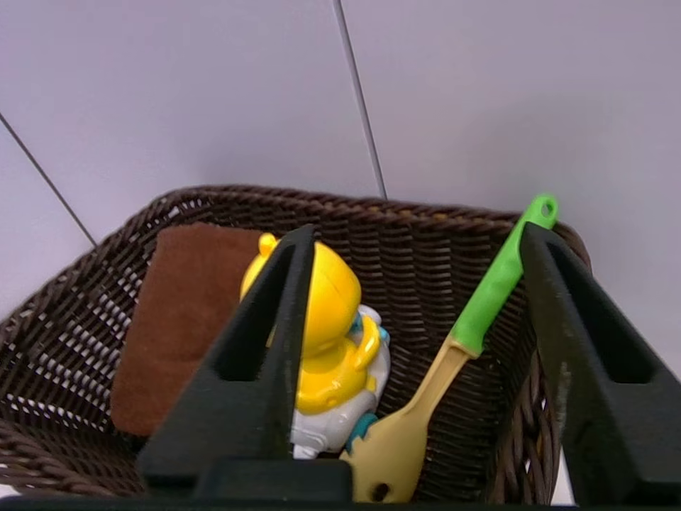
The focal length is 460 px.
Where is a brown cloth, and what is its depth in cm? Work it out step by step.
Position in the image: (180, 312)
Edge pixels: (145, 436), (214, 225)
Size in the image = √((214 - 145)² + (436 - 225)²) = 222 px
Actual size ≈ 13.9 cm
Distance from the camera = focal length · actual size / size in the image = 460 · 13.9 / 222 = 28.8 cm
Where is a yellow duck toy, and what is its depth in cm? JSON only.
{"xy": [336, 333], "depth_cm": 22.8}
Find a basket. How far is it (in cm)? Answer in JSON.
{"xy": [46, 333], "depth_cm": 28.8}
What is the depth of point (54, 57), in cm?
33.3
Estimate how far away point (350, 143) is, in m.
0.26
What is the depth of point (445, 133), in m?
0.23
